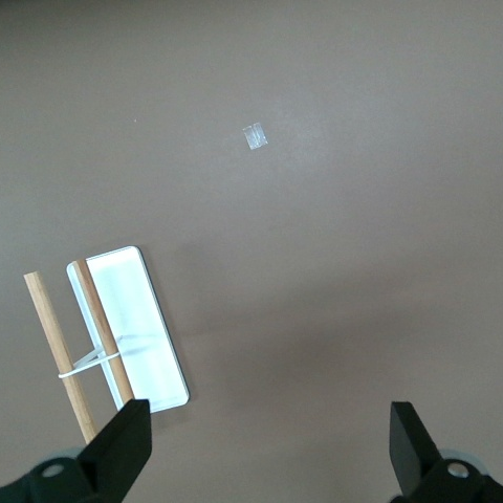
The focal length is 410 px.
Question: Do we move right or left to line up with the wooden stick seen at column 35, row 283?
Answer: Should be left.

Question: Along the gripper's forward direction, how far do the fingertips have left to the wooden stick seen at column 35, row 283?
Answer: Approximately 22.1 centimeters.

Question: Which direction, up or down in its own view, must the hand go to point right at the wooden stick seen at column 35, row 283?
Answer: Needs to go up.

